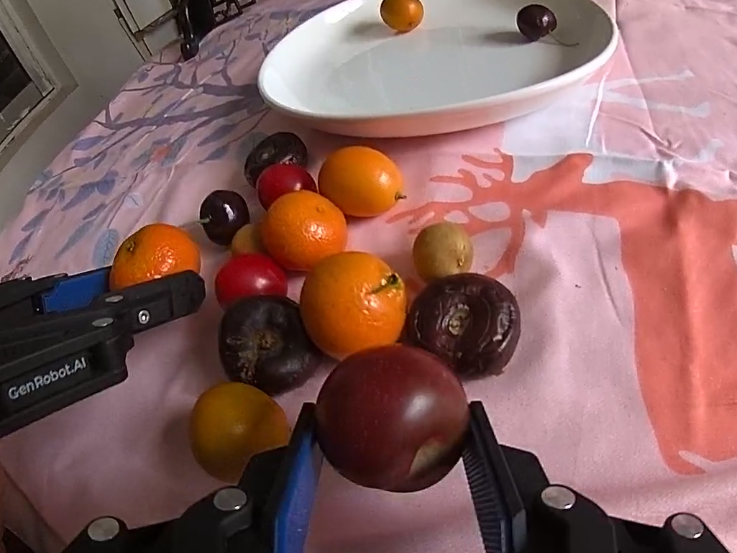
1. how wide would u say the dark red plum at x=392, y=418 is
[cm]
Somewhere near 3.8 cm.
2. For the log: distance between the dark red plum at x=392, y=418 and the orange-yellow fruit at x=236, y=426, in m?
Just about 0.063 m.
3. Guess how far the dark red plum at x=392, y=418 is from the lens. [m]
It's about 0.097 m away.
